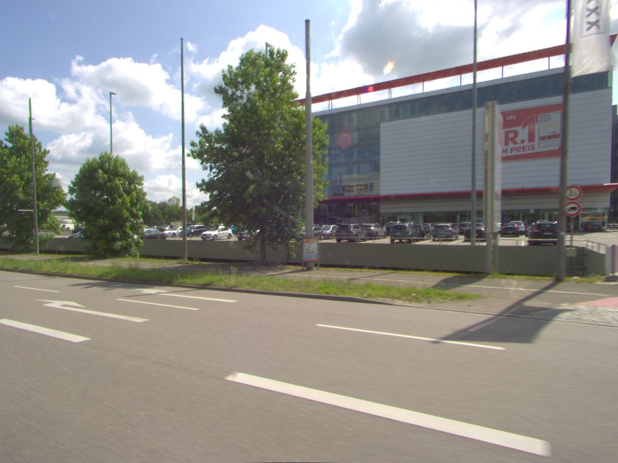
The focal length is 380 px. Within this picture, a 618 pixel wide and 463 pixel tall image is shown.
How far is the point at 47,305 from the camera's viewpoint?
8756mm

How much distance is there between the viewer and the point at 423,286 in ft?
33.0

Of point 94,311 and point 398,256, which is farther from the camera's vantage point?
point 398,256

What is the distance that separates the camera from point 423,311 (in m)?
8.43

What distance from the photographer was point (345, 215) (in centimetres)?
7808

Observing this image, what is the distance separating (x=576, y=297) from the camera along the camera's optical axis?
31.6 feet

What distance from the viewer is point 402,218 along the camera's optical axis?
244 feet

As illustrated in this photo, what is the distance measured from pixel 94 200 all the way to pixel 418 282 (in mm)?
20728

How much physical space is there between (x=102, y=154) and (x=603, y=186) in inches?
2446

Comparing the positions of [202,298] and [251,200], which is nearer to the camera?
[202,298]

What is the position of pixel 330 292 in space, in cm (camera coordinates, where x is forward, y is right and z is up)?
(1023, 56, -158)

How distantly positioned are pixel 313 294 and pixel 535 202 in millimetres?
64866

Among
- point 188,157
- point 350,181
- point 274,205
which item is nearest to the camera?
point 274,205

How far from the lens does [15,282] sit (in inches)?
551

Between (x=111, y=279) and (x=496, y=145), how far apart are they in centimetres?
1490

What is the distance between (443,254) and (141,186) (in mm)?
19832

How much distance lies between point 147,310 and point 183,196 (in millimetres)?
12435

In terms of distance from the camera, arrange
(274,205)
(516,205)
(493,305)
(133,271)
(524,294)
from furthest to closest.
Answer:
1. (516,205)
2. (274,205)
3. (133,271)
4. (524,294)
5. (493,305)

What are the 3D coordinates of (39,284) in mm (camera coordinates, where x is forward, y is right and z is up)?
(13246, -9768, -1859)

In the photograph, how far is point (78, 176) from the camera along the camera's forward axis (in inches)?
927

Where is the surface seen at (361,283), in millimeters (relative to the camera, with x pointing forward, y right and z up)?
(10887, 1482, -1431)

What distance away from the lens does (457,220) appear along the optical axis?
69.7 meters

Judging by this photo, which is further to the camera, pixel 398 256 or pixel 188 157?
pixel 398 256
